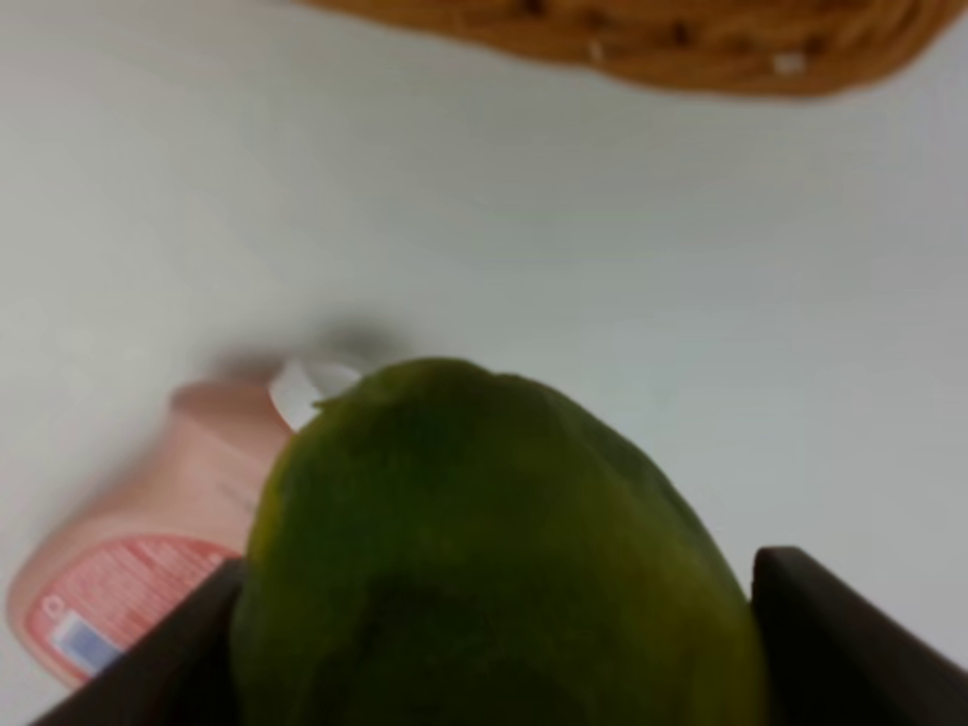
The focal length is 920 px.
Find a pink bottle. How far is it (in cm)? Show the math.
Position in the image: (144, 530)
Edges: (42, 661), (306, 361)
Span in pixels = √((306 − 42)² + (661 − 361)²) = 400 px
True span ≈ 10.9 cm
Distance = focal length × true span / span in pixels = 920 × 10.9 / 400 = 25.1 cm
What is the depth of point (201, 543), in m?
0.242
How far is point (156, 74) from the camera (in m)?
0.235
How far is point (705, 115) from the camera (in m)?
0.248
